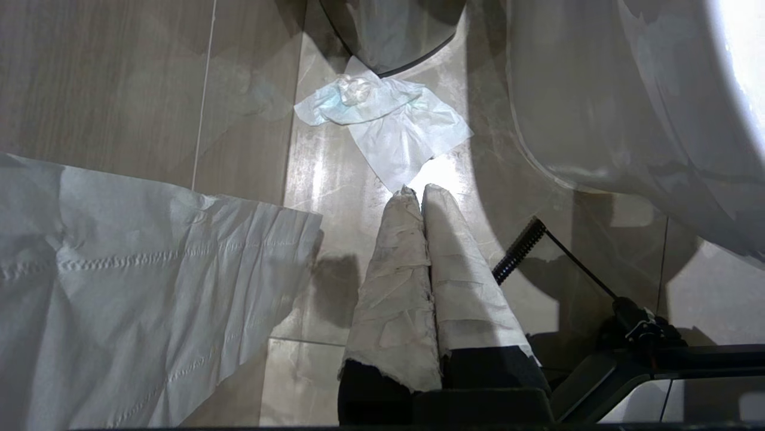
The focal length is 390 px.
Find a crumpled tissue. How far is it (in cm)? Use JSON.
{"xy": [388, 117], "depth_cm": 61.1}
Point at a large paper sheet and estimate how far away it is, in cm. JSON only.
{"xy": [137, 288], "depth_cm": 11.9}
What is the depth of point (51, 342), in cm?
9.0
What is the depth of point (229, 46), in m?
0.380
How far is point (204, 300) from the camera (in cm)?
16.8
